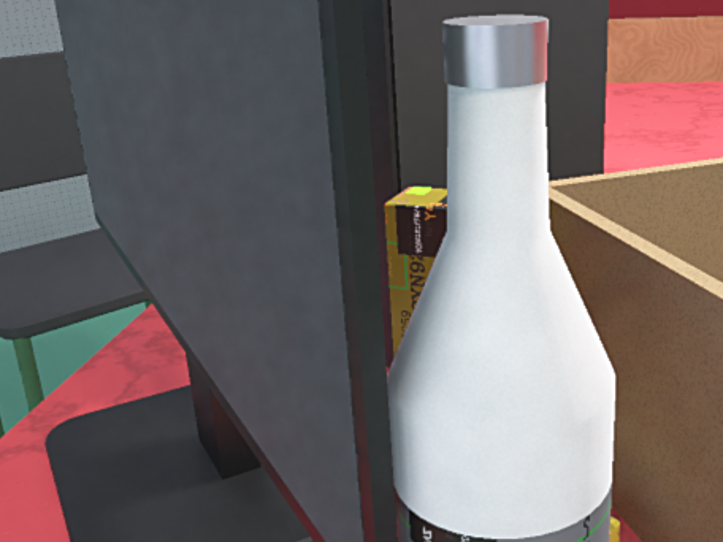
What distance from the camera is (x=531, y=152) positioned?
0.241 metres

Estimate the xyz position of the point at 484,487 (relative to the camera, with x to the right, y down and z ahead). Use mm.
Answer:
(37, 65, 254)

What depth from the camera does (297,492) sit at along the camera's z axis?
348 mm

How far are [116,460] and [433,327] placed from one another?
1.253ft

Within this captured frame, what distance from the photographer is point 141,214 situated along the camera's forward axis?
1.783 ft

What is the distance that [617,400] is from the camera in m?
0.471

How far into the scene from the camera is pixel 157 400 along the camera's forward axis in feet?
2.127

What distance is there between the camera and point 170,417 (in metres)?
0.623

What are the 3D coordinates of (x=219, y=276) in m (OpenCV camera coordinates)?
(-0.063, 0.002, 0.390)

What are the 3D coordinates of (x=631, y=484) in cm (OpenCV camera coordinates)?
(15.3, 12.1, 47.0)

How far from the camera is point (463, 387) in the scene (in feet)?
0.820

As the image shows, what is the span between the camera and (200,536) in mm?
496

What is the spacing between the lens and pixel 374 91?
0.597 metres
